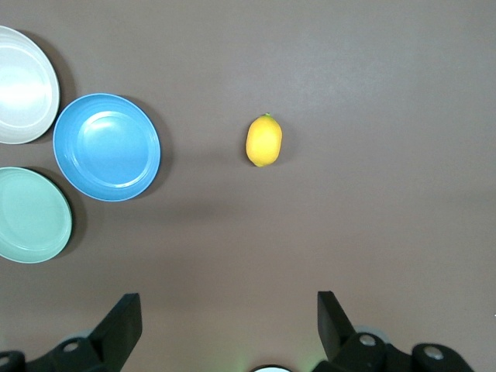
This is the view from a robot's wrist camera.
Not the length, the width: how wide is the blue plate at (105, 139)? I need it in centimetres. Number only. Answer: 20
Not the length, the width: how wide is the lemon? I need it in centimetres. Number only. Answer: 6
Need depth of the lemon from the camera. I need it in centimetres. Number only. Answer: 50
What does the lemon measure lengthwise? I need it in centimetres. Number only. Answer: 9
